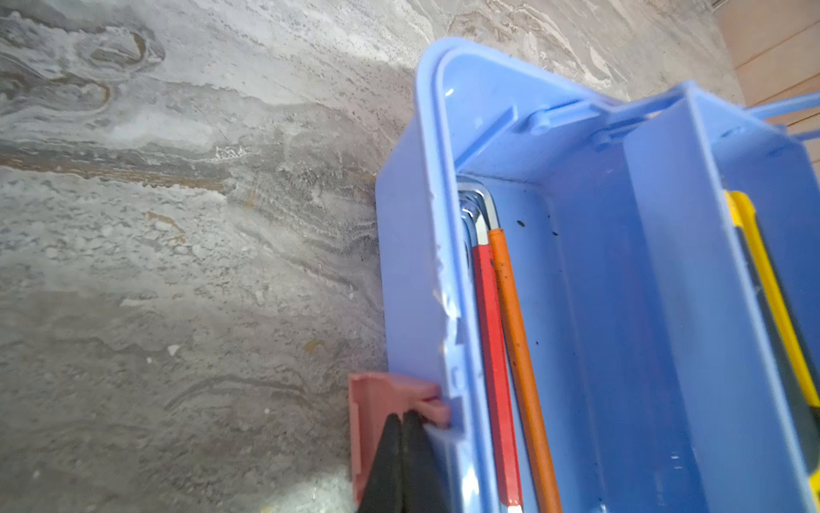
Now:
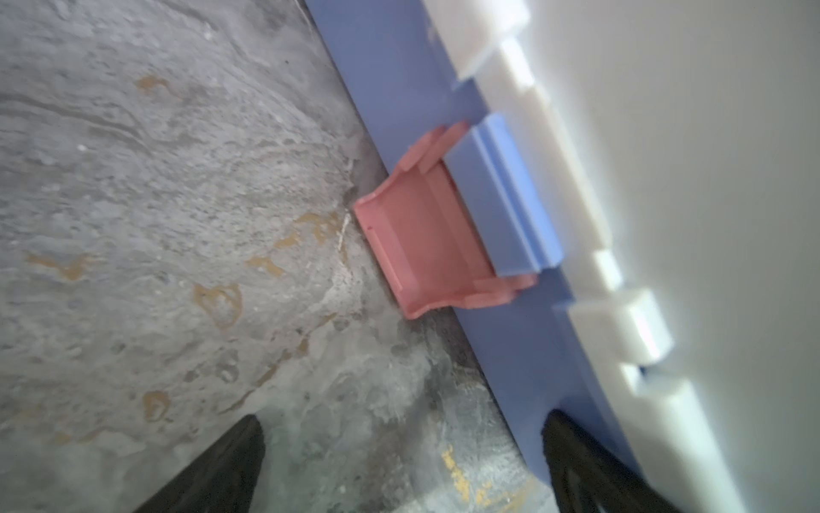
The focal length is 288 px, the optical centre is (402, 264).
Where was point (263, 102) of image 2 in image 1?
[386, 343]
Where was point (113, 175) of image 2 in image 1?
[286, 429]
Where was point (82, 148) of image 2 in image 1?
[267, 410]
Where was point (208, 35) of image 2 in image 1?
[351, 294]
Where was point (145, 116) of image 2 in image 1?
[308, 373]
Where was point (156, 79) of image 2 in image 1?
[316, 340]
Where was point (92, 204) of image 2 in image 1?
[271, 458]
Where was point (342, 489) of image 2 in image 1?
out of view
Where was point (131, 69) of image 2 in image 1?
[301, 335]
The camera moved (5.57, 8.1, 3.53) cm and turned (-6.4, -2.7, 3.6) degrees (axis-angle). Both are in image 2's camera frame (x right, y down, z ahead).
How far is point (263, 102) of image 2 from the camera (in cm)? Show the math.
Match in image 1: (386, 343)
Lens distortion: small, but non-square pixels can throw off triangulation
Depth by eye ~ 11.4 cm
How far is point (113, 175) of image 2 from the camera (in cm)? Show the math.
Match in image 1: (286, 429)
Lens distortion: small, but non-square pixels can throw off triangulation
Depth by eye ~ 9.4 cm
